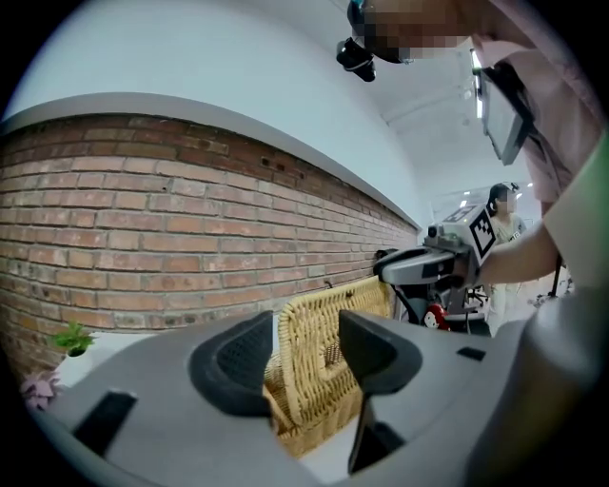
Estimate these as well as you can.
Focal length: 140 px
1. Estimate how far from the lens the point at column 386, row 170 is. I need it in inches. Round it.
approximately 43in
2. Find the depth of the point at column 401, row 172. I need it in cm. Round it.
approximately 148cm
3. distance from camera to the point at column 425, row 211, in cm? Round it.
approximately 256cm
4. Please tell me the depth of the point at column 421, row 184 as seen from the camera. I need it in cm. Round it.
approximately 250cm
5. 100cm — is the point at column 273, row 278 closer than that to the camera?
yes
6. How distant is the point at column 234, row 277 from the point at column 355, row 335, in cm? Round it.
approximately 46cm
